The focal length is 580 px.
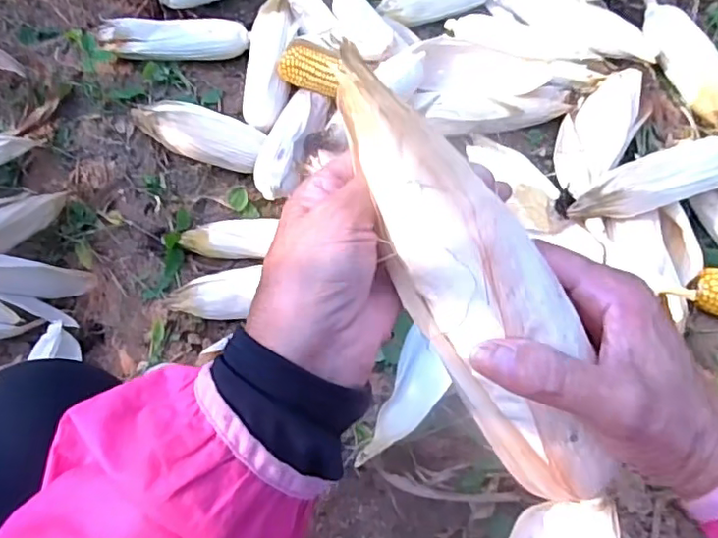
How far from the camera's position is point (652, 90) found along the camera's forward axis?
0.820 meters

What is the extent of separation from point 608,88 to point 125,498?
0.785 m

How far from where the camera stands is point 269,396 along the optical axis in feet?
0.758

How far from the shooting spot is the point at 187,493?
215mm

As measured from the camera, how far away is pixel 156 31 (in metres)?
0.830

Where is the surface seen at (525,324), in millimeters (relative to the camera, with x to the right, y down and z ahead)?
(66, 22, 244)

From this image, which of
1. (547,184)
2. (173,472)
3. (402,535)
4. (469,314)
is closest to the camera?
(173,472)

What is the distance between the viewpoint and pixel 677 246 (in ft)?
2.387

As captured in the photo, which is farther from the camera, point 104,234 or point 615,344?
point 104,234

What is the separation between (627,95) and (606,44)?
13.7 cm

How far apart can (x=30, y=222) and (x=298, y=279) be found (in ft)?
2.067

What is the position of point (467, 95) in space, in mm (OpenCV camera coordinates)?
(143, -234, 787)

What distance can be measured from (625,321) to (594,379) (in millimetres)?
39

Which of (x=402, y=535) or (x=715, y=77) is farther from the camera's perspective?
(x=715, y=77)

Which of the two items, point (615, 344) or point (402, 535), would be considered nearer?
point (615, 344)

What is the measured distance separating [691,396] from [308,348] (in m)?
0.155

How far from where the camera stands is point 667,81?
84.4 cm

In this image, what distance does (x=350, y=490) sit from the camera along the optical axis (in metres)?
0.664

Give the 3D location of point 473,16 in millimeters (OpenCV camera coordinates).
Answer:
(181, -402, 923)

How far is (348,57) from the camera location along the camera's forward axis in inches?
8.65

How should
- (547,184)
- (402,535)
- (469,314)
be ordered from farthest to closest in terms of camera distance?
(547,184)
(402,535)
(469,314)

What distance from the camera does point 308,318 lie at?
0.232 metres

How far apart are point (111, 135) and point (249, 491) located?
0.729m
